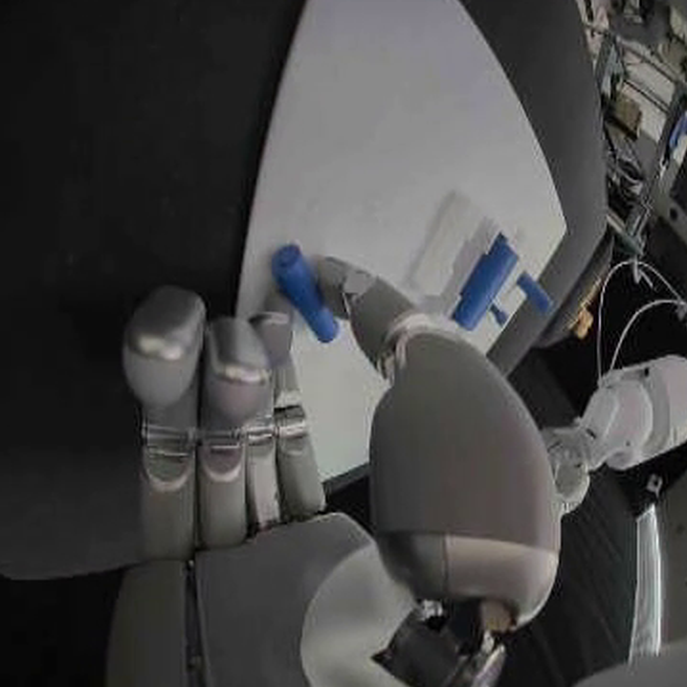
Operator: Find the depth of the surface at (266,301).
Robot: Approximately 13.2 centimetres
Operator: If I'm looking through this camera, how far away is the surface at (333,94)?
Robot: Approximately 8.7 centimetres
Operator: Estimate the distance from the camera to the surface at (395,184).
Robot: Approximately 12.6 centimetres
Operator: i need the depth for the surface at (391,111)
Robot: Approximately 10.1 centimetres
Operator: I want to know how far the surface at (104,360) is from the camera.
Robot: Approximately 9.9 centimetres
